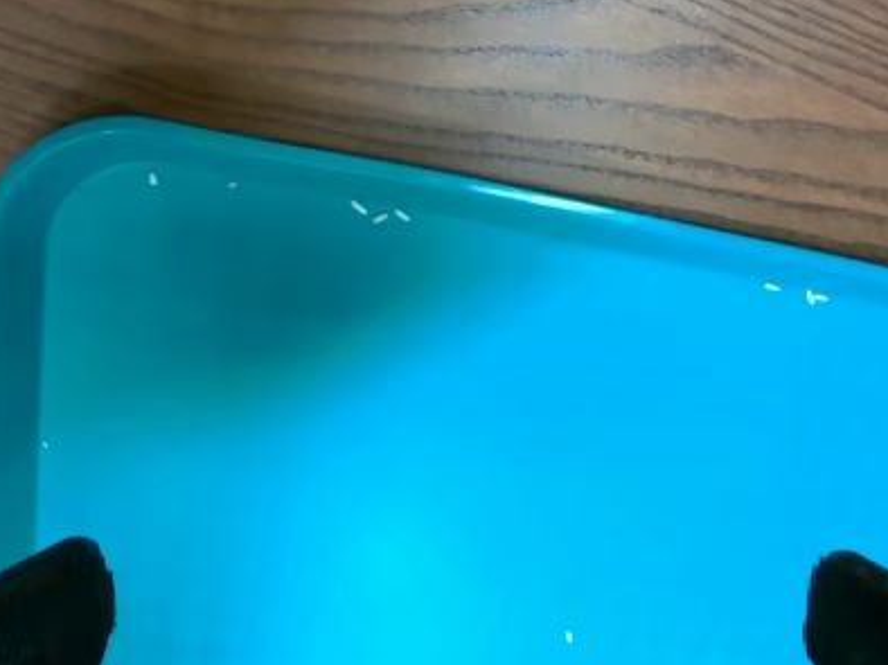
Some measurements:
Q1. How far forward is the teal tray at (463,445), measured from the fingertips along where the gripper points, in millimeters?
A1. 153

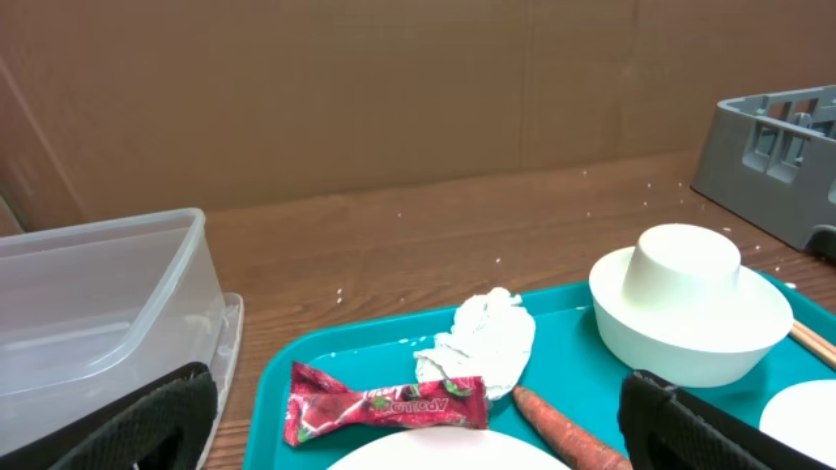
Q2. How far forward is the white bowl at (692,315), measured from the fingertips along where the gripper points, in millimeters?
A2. 141

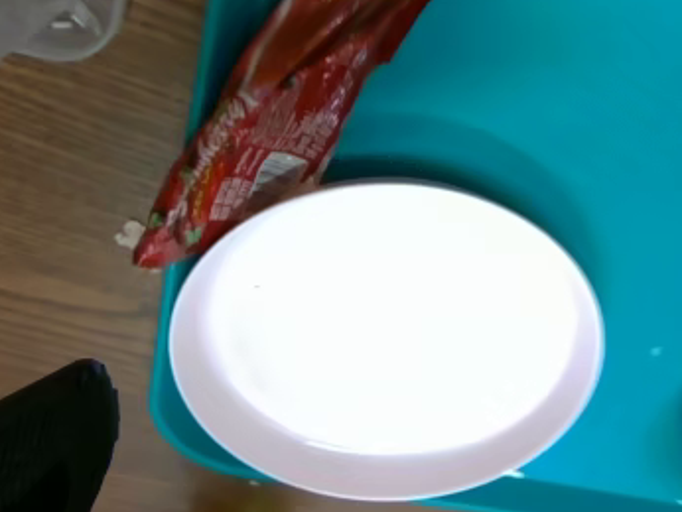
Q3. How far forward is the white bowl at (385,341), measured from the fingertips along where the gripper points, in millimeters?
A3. 160

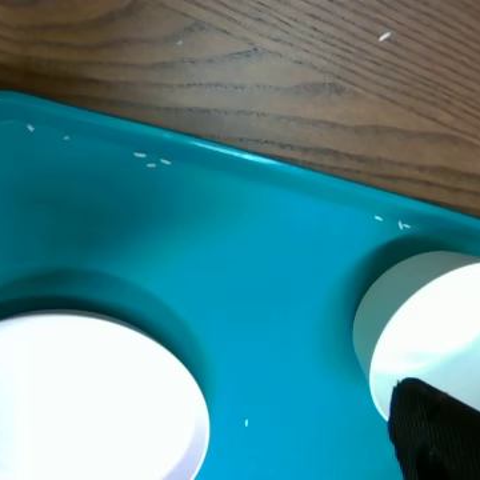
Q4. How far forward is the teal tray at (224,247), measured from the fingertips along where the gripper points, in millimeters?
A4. 161

